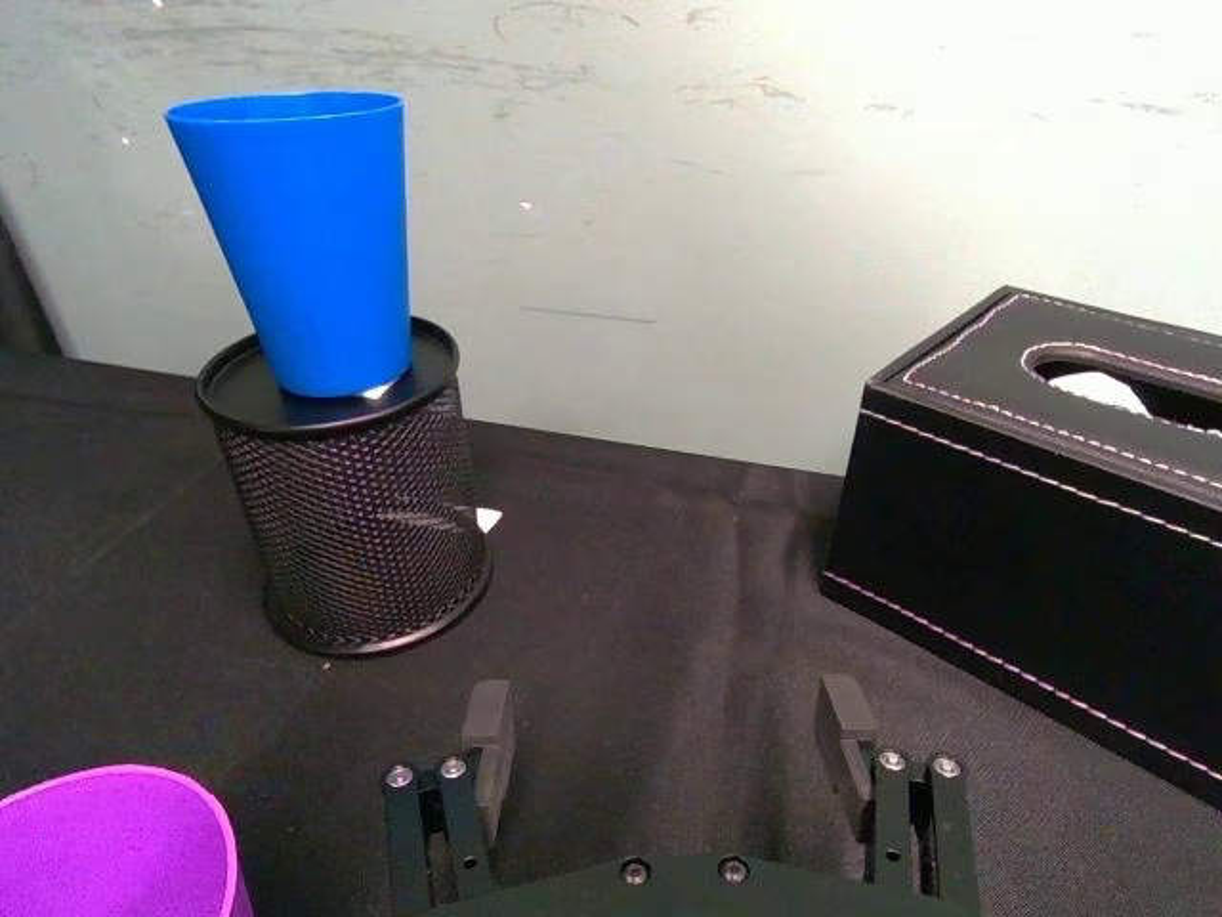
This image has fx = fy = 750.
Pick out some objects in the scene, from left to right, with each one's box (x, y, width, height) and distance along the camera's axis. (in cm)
1. purple cup: [0, 764, 252, 153]; 15.3 cm
2. blue plastic cup: [166, 92, 245, 305]; 19.5 cm
3. black mesh pen holder: [197, 319, 294, 336]; 23.7 cm
4. black leather tissue box: [821, 288, 401, 520]; 22.3 cm

